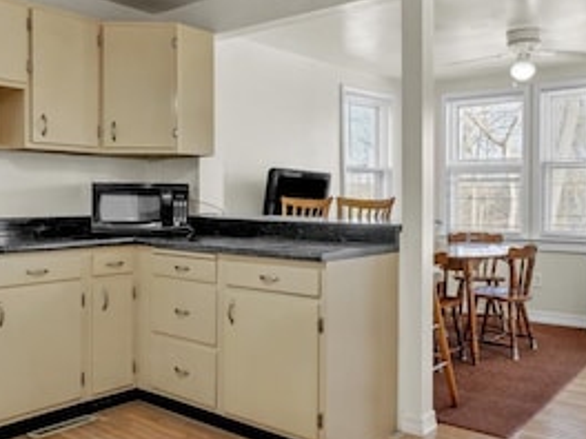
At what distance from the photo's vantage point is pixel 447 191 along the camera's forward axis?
657 cm

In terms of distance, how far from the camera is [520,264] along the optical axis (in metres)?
4.72

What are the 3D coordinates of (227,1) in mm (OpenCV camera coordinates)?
(-419, -1402, 3850)

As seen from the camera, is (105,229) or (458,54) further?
(458,54)

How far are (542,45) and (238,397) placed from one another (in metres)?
3.90

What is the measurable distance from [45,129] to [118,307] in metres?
1.09

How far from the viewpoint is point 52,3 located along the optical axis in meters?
3.77

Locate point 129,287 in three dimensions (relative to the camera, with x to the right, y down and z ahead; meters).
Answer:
(-0.94, 0.39, 3.49)

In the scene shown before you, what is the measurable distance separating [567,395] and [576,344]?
1.43 metres

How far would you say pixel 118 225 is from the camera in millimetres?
3646

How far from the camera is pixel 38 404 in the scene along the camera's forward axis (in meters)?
3.08

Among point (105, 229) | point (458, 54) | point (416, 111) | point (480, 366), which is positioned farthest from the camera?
point (458, 54)

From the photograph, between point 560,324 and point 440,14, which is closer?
point 440,14

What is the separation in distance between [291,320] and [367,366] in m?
0.47

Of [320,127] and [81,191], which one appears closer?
[81,191]

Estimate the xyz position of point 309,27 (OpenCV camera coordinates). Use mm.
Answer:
(123, -1422, 4451)

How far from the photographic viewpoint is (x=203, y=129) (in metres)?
3.88

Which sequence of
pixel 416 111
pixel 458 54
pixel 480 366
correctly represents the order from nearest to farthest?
1. pixel 416 111
2. pixel 480 366
3. pixel 458 54

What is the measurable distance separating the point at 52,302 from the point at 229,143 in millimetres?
1978

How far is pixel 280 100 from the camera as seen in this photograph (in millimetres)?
5144

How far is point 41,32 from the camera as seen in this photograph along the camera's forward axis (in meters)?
3.38

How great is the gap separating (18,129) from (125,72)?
0.72 metres

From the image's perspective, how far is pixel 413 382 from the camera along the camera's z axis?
10.1 feet
